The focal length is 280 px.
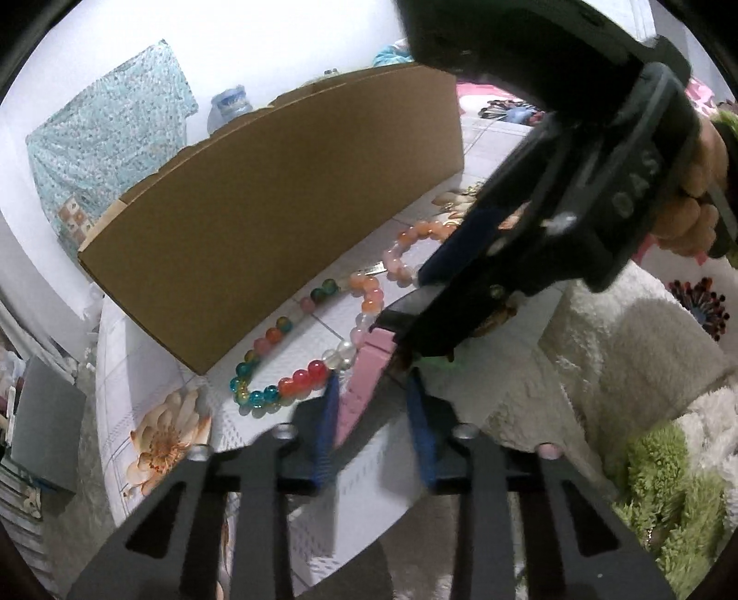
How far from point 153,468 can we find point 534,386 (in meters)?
0.217

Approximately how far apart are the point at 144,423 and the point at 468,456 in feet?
0.649

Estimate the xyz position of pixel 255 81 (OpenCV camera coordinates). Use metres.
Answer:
(-0.816, -1.649, 1.410)

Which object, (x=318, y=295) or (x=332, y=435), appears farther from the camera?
(x=318, y=295)

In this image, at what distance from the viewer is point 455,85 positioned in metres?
0.175

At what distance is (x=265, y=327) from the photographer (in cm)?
17.0

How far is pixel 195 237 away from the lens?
117 millimetres

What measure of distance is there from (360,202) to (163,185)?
4.88 inches

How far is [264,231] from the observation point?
143 millimetres

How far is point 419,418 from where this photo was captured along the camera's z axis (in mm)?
90

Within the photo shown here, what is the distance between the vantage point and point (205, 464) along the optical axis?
0.062 meters

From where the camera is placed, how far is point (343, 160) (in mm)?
152

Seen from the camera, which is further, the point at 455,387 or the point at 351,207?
the point at 351,207

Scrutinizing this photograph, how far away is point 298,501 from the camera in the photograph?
0.099m

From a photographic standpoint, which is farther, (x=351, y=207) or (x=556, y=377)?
(x=351, y=207)

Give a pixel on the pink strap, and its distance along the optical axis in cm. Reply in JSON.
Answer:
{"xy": [364, 374], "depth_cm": 10.9}

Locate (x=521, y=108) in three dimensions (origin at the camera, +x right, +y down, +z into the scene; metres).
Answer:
(0.223, -0.295, 0.291)

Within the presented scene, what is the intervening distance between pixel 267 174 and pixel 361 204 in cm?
7.2
